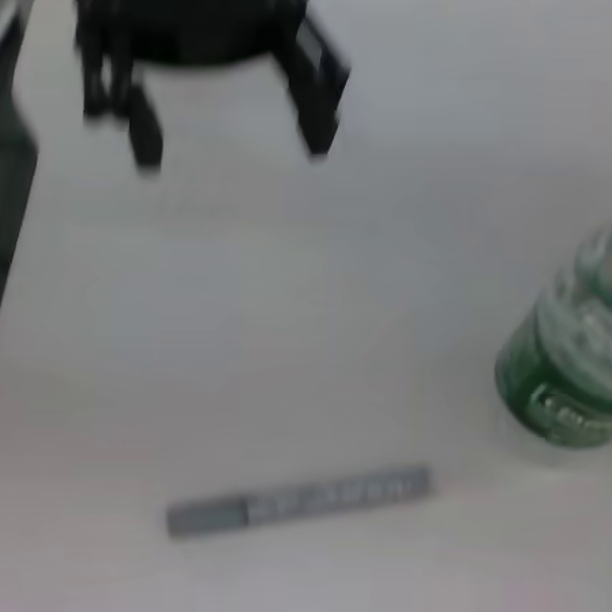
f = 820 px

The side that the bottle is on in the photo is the right.
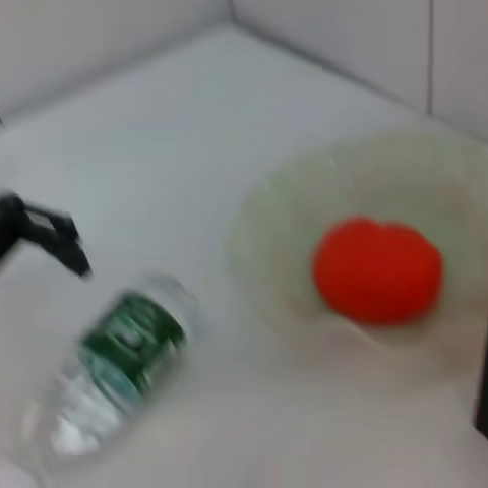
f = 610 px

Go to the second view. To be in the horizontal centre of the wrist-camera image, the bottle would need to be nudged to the right.
